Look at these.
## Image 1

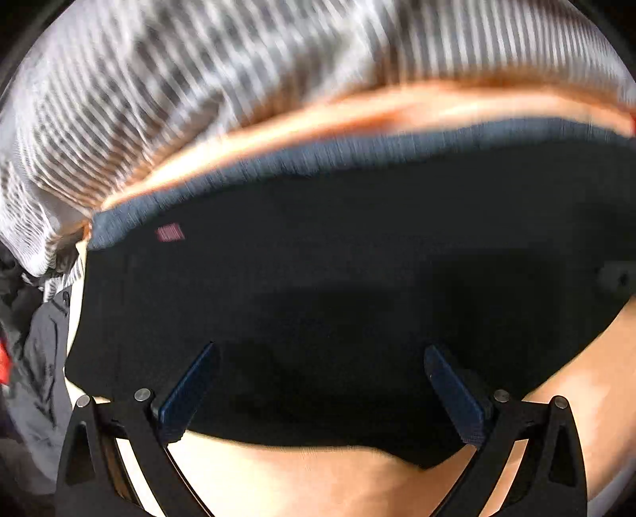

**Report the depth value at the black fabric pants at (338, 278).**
About 138 mm.

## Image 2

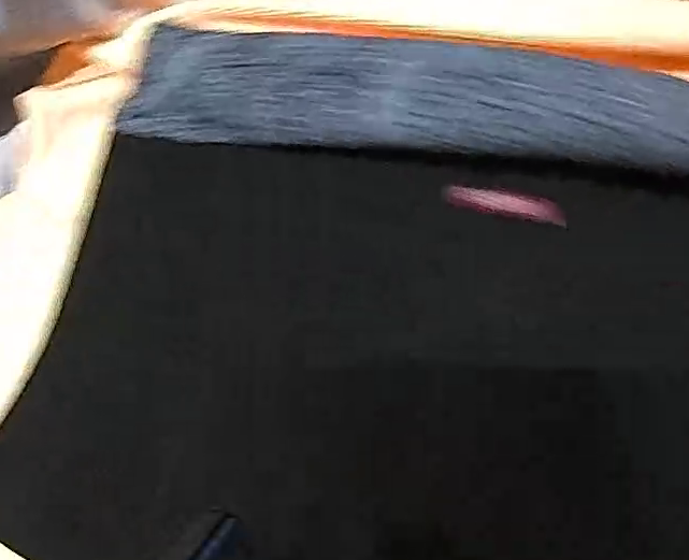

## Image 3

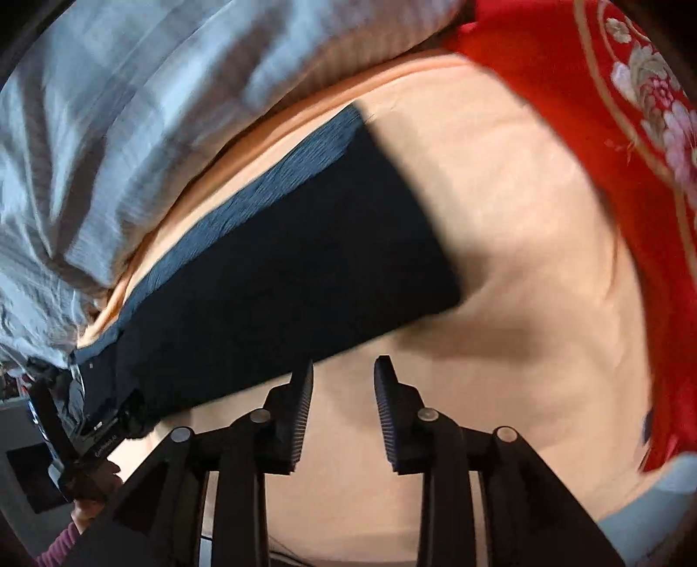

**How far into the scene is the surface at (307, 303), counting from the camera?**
Its depth is about 194 mm.

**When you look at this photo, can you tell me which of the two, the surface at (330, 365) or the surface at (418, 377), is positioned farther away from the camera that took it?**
That's the surface at (330, 365).

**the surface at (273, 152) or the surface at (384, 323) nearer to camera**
That would be the surface at (384, 323).

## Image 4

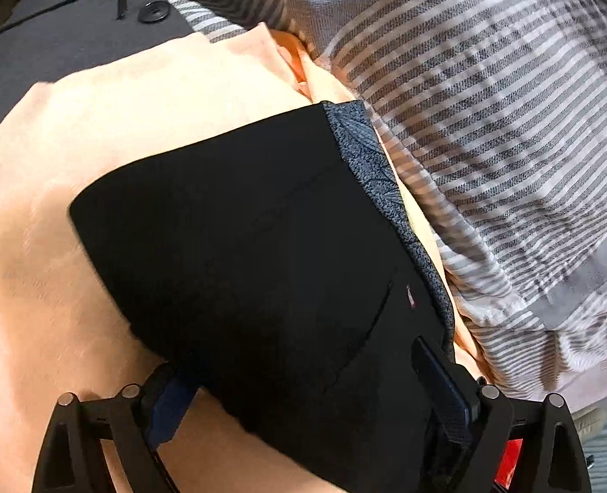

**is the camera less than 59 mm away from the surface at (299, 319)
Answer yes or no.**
no

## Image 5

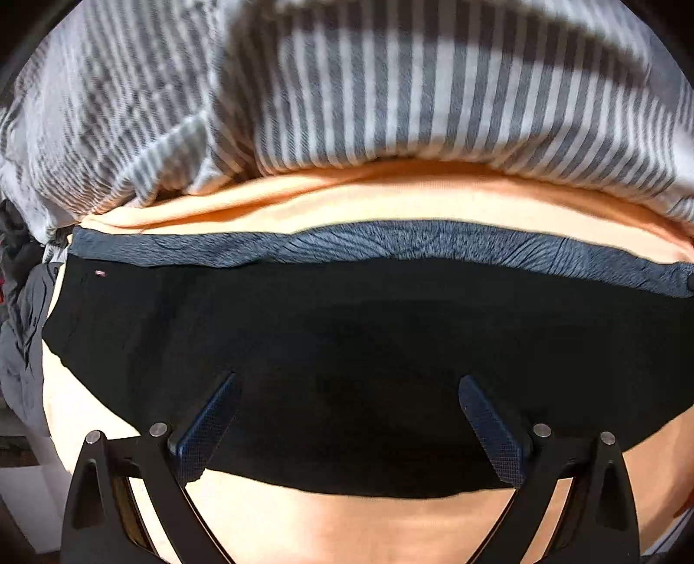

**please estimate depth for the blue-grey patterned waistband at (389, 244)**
Maybe 178 mm.

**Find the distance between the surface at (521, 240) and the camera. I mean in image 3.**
Depth: 139 mm.

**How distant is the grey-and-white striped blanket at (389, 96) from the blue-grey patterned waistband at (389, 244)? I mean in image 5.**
That's roughly 100 mm.

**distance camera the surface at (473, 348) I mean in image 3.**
Somewhere near 150 mm.

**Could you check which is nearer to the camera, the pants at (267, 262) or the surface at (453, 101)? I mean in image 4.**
The pants at (267, 262) are closer to the camera.

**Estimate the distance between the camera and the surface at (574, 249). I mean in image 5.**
About 150 mm.

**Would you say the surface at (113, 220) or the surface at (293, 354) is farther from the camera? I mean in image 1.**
The more distant is the surface at (113, 220).

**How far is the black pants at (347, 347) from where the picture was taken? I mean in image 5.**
The black pants at (347, 347) sit about 173 mm away.

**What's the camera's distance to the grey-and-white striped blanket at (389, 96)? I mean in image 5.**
Approximately 131 mm.

